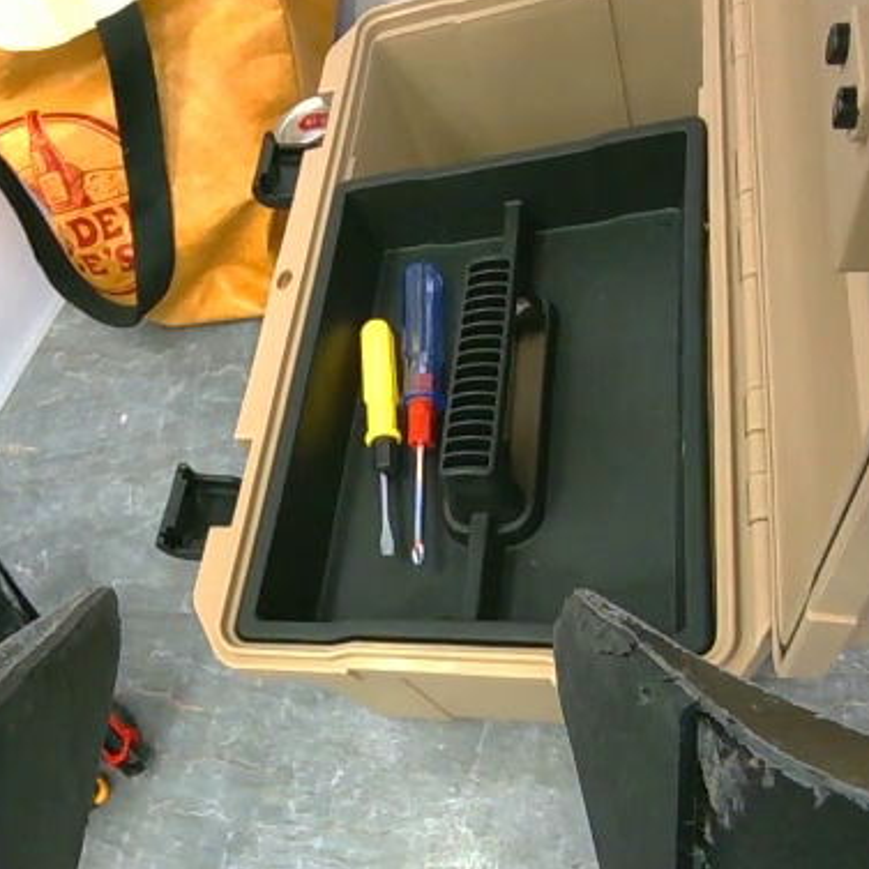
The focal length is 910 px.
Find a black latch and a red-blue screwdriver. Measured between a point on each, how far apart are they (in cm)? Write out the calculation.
Black latch: at (203, 501), depth ≈ 50.6 cm
Red-blue screwdriver: at (425, 335), depth ≈ 49.3 cm
Difference in the image plane ≈ 15.2 cm
Depth difference = 50.6 - 49.3 = 1.3 cm
Total distance = √(difference in the image plane² + depth difference²) = √(15.2² + 1.3²) = 15.3 cm
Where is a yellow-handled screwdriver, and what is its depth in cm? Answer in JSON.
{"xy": [379, 342], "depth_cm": 50.1}
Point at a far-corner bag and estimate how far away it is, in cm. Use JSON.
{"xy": [107, 81], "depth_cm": 63.0}
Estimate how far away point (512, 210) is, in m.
0.498
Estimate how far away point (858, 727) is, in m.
0.454
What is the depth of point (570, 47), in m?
0.570
